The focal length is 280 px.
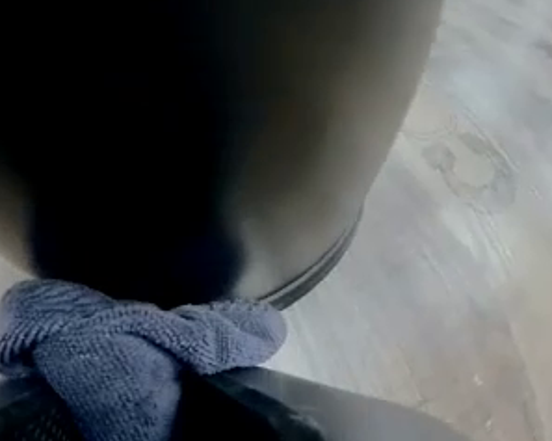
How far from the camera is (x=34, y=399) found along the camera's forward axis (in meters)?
0.047

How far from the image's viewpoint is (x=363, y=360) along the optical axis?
0.121 m

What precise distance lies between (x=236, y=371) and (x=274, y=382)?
0.012 meters

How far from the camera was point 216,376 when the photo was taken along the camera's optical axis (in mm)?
79

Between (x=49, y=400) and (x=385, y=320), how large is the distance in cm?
13.2

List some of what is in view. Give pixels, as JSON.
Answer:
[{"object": "bunched blue cloth", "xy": [132, 356]}]

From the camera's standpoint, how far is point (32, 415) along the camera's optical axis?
4.2cm

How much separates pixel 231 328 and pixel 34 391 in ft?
0.208

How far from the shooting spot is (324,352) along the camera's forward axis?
0.120 metres

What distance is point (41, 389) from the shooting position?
51 mm

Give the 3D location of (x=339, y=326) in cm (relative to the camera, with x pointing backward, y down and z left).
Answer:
(-12.6, 4.5, -2.9)

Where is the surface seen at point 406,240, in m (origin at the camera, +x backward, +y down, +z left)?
(-0.152, 0.010, -0.066)

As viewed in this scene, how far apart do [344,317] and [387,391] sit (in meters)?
0.036

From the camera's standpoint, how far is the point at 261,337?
0.098 m

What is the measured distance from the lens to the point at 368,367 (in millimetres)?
120
